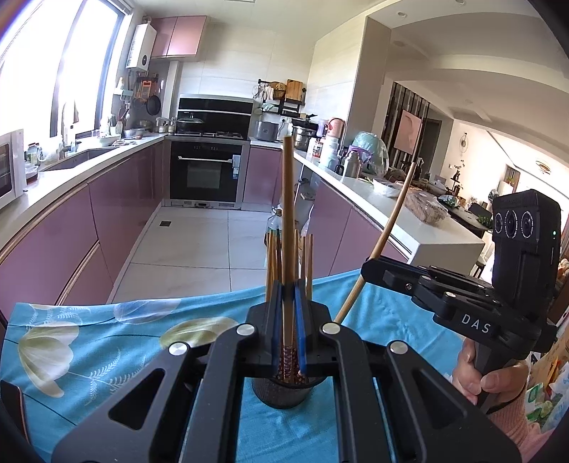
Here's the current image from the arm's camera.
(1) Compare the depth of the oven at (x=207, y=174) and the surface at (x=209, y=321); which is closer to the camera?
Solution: The surface at (x=209, y=321)
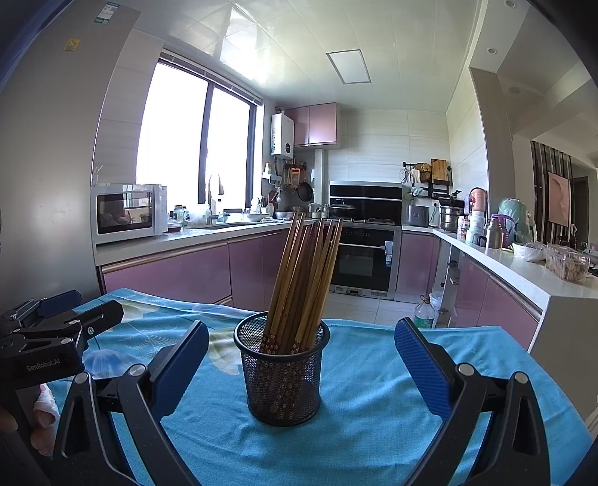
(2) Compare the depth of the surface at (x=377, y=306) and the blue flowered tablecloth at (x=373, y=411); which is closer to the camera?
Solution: The blue flowered tablecloth at (x=373, y=411)
